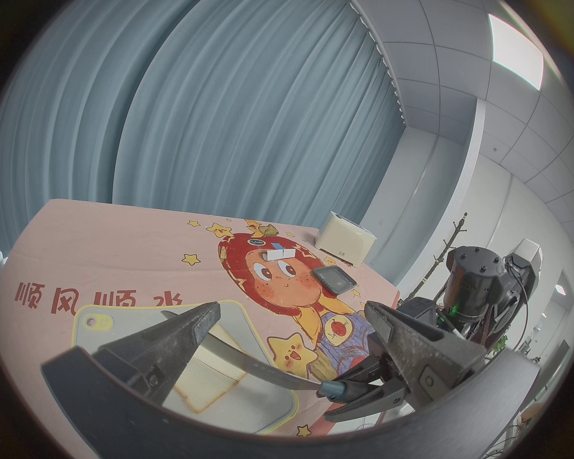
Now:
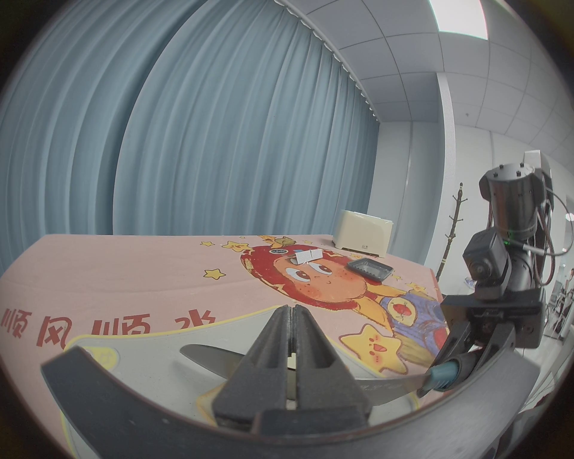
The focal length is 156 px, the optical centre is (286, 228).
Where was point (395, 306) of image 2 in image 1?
[334, 323]
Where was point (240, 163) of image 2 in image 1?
[248, 138]
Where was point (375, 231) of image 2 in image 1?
[356, 241]
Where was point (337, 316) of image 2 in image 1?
[276, 319]
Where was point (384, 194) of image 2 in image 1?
[388, 198]
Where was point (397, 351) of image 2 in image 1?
[308, 363]
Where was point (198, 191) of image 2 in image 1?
[200, 159]
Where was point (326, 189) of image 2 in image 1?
[330, 179]
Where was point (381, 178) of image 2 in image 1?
[390, 181]
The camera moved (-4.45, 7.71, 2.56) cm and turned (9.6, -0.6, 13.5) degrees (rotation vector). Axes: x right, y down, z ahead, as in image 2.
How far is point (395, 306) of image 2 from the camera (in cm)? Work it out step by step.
Same point in image 1: (334, 323)
Lens distortion: too large to triangulate
Depth ≈ 23.4 cm
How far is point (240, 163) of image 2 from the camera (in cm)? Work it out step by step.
Same point in image 1: (248, 138)
Lens distortion: too large to triangulate
Depth ≈ 96.9 cm
